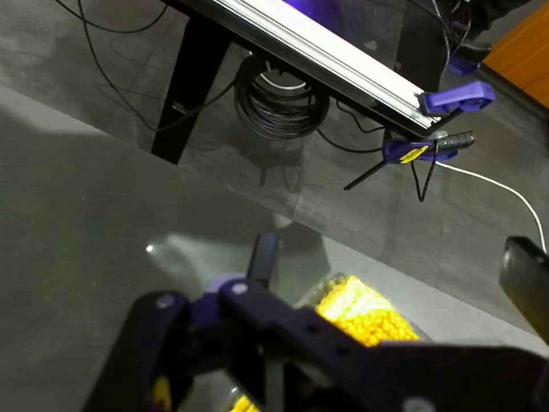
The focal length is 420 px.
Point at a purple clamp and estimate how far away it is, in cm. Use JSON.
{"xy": [471, 96], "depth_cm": 45.2}
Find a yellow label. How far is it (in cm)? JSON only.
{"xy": [415, 152], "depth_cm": 58.4}
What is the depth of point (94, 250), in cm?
23.0
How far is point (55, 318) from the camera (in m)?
0.213
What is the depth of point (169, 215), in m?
0.255
